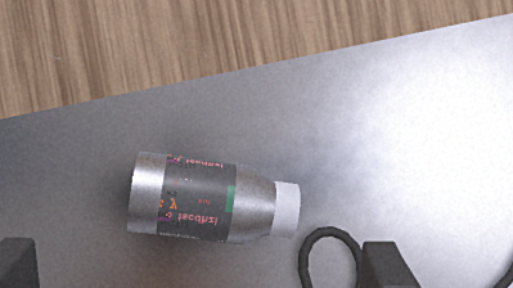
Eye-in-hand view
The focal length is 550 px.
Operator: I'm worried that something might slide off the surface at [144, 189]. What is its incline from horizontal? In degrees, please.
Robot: 8°
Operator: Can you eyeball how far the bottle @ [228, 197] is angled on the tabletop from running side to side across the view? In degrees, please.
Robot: 8°
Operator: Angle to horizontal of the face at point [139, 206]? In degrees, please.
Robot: 15°
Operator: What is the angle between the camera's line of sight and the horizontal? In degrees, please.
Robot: 83°
